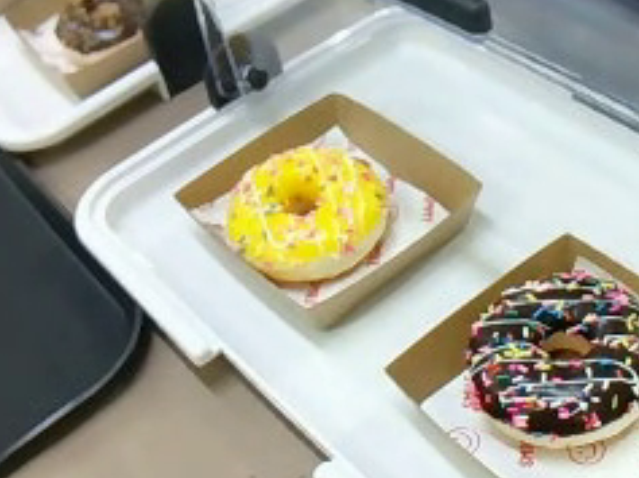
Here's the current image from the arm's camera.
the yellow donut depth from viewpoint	0.565 m
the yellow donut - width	0.094 m
